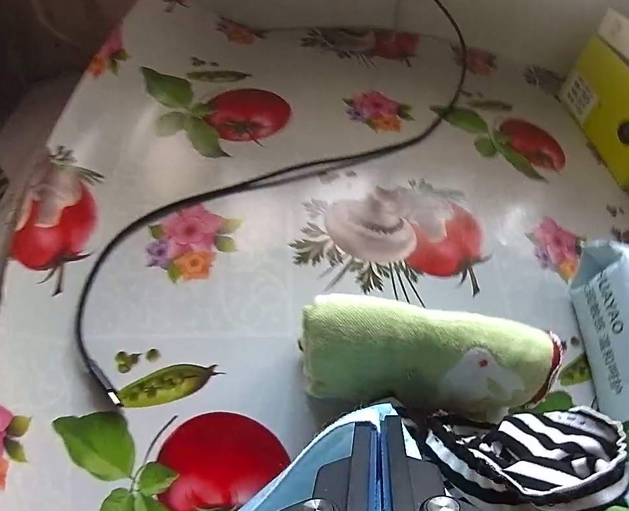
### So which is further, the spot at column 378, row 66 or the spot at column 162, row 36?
the spot at column 378, row 66

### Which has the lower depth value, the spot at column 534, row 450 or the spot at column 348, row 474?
the spot at column 348, row 474

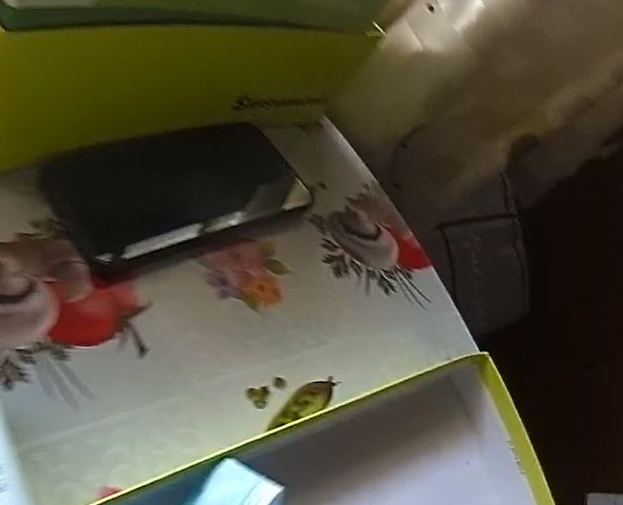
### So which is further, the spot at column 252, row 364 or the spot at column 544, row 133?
the spot at column 544, row 133

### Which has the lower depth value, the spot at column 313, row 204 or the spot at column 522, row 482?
the spot at column 522, row 482

